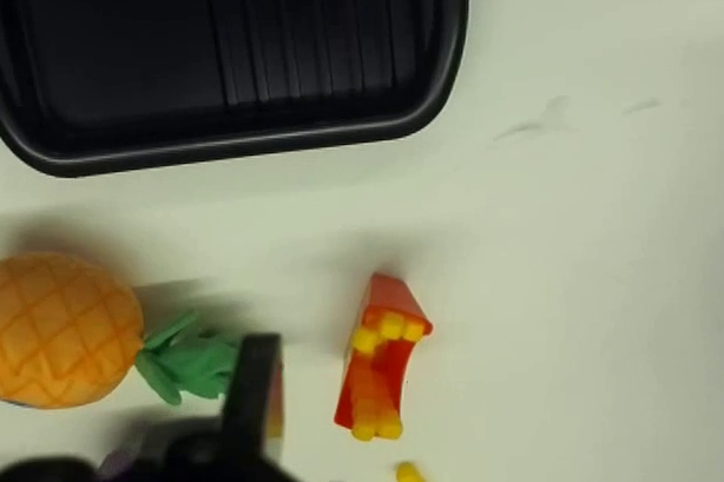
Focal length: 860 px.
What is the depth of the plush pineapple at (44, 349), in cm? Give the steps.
Physical size: about 8.2 cm
Edges: (33, 407), (65, 253)
Size in the image = sqrt((65 - 33)^2 + (407 - 253)^2) = 157 px
Distance = focal length * physical size / size in the image = 860 * 8.2 / 157 = 44.9 cm
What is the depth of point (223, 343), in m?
0.48
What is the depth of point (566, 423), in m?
0.55
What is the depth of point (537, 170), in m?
0.49
